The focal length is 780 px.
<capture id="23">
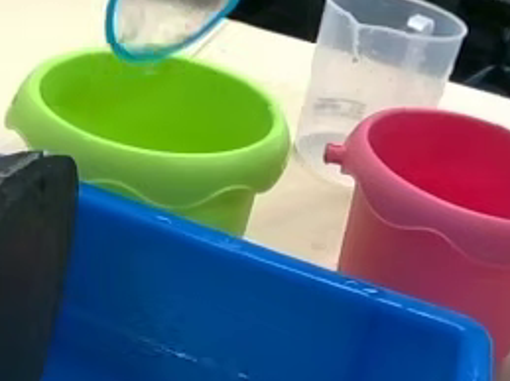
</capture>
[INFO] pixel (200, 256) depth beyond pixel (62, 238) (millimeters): 203
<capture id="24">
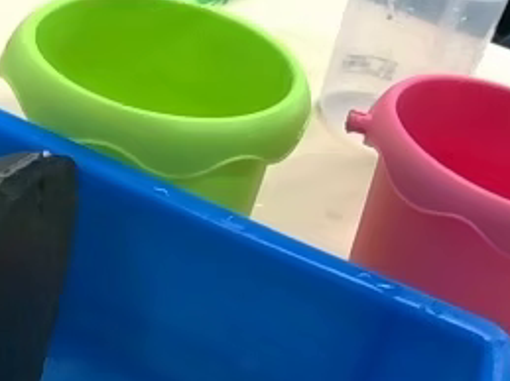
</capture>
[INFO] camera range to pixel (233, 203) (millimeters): 304
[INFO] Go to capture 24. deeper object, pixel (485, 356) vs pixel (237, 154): pixel (237, 154)
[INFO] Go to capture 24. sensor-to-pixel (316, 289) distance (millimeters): 254
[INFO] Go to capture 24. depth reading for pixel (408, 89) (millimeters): 331
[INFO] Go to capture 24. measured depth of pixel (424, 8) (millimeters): 439
